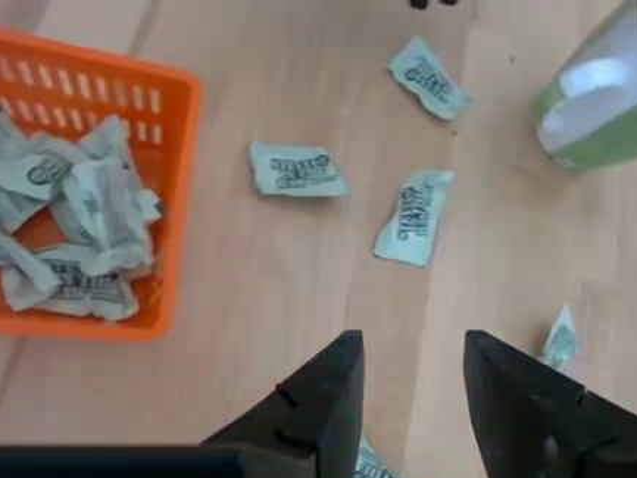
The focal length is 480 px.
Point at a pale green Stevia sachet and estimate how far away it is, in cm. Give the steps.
Location: (417, 68)
Endpoints: (401, 52), (460, 111)
Apparent span = √((460 - 401)² + (111 - 52)²) = 83 px
Actual span ≈ 5.4 cm
Distance = focal length · actual span / apparent span = 480 · 5.4 / 83 = 31.2 cm
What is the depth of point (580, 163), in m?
0.323
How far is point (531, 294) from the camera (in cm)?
30.4
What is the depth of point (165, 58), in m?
0.257
